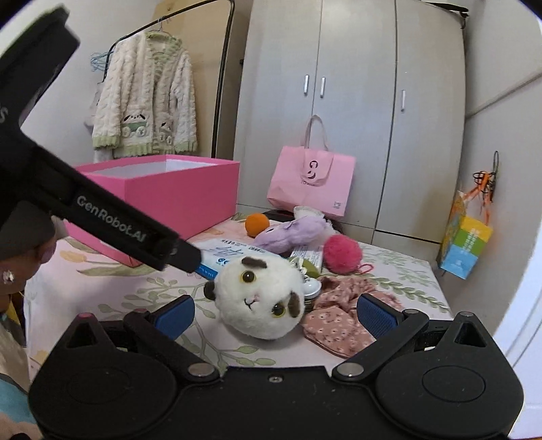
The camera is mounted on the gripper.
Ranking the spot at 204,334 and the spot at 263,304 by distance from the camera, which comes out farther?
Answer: The spot at 204,334.
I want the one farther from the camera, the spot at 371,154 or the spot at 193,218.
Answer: The spot at 371,154.
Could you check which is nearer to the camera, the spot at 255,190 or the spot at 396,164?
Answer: The spot at 396,164.
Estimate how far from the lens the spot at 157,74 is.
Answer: Approximately 0.926 m.
